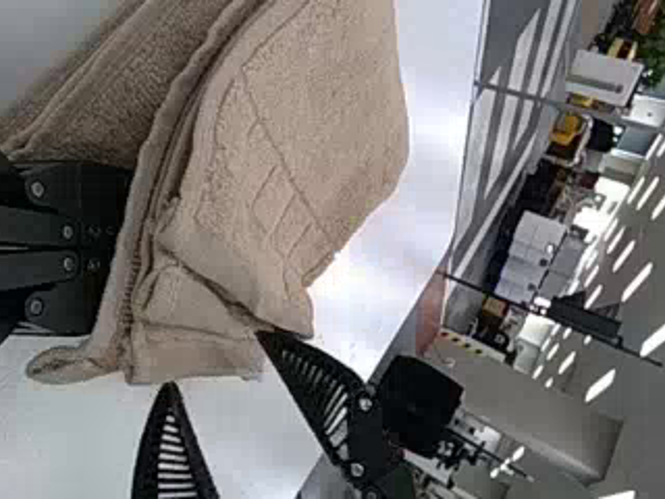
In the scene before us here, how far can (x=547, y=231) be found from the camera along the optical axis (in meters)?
8.527

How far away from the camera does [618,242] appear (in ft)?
29.900

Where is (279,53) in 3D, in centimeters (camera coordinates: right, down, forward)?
(-2.1, -7.9, 18.1)

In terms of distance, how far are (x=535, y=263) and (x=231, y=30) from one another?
966.3cm

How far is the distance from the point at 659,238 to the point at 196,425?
356.13 inches

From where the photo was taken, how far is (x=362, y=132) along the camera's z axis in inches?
10.40

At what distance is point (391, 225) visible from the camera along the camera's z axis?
0.514 metres

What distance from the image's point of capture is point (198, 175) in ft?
0.522

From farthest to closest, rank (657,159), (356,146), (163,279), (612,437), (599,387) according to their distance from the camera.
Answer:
(657,159), (599,387), (612,437), (356,146), (163,279)

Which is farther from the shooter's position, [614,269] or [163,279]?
[614,269]

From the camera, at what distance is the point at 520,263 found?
29.864 feet

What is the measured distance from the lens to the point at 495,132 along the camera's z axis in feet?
15.737

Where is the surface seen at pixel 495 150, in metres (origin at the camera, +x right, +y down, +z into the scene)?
(1.879, -1.139, 5.203)

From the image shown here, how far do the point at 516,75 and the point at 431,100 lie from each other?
4558 millimetres

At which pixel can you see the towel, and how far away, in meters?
(300, 156), 0.225 meters

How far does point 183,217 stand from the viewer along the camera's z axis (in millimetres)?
155

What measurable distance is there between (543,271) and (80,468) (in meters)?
9.756

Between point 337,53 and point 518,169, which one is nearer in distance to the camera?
point 337,53
